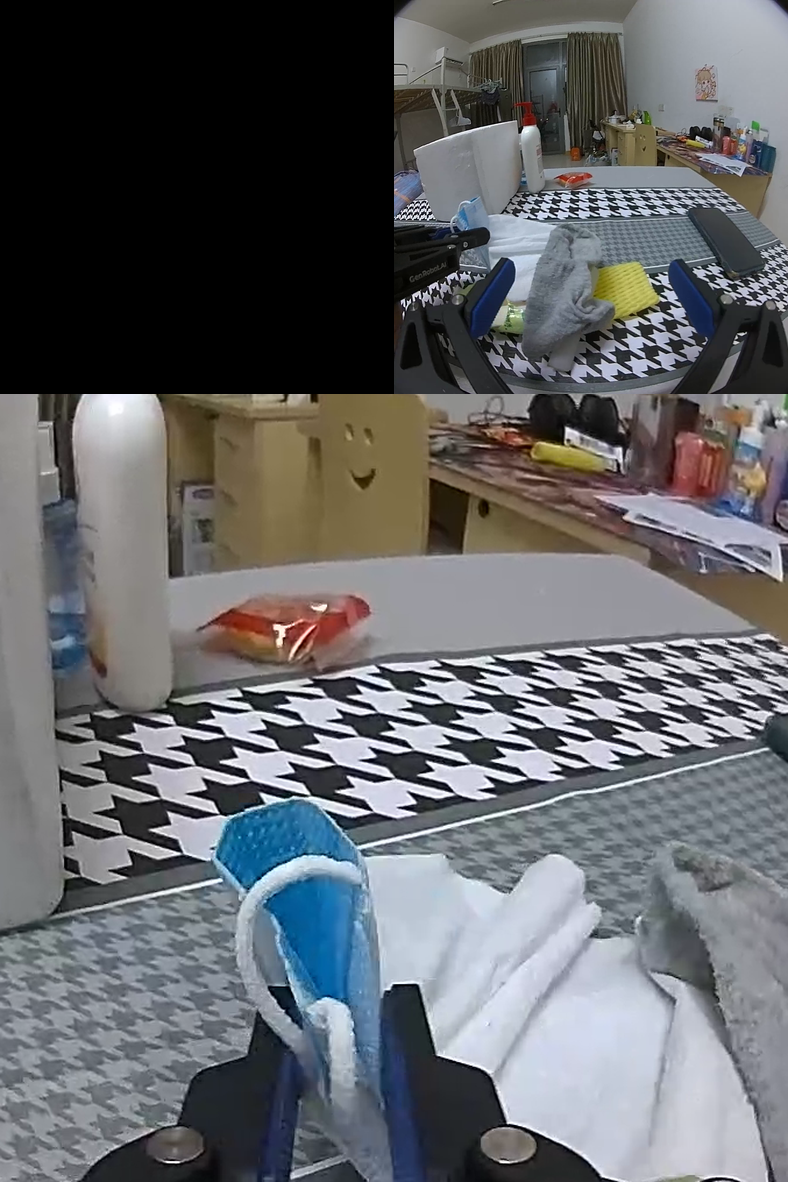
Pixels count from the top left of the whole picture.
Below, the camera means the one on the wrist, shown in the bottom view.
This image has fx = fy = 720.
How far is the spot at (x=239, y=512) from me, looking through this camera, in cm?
180.7 cm
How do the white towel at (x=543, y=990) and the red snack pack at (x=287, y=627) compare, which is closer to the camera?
the white towel
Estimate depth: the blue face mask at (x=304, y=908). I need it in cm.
10.5 cm
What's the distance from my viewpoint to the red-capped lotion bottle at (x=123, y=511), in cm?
25.5 cm
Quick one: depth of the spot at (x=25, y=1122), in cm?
14.5 cm
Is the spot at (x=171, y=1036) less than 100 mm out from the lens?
no
